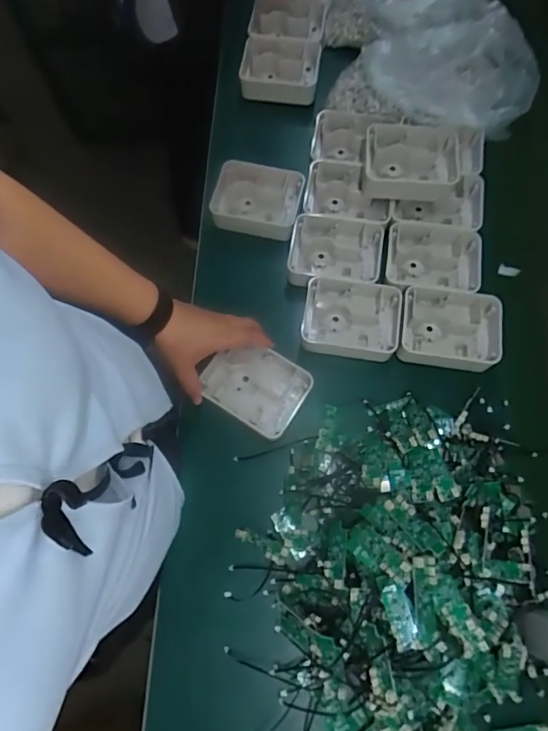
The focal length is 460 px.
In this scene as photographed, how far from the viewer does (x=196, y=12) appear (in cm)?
85.9

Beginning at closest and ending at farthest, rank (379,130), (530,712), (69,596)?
(69,596), (530,712), (379,130)

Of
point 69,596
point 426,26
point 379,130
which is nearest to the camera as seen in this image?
point 69,596

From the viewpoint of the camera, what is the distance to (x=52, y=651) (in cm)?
21.8

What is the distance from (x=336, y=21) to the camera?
727mm

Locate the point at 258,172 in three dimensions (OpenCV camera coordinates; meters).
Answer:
(-0.023, -0.285, 0.676)

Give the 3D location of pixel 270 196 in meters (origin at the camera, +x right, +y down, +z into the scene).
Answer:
(-0.006, -0.253, 0.687)

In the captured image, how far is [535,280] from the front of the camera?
658 mm

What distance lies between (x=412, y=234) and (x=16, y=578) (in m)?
0.601

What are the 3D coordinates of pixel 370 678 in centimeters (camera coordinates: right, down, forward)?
(9.3, 30.4, 44.5)

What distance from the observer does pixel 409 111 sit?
683 mm

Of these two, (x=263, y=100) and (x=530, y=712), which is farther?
(x=263, y=100)

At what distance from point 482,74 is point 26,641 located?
2.741 ft

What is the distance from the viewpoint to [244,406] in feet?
1.940

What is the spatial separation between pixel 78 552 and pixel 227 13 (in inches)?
38.29

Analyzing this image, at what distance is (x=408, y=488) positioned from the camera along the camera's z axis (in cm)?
50.8

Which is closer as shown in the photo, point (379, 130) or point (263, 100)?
point (379, 130)

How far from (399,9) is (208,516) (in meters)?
0.778

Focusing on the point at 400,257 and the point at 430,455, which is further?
the point at 400,257

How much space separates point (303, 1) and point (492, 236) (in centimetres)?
48.3

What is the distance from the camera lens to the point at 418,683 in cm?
43.5

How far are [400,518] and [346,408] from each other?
0.542ft

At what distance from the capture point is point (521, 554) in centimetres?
50.9
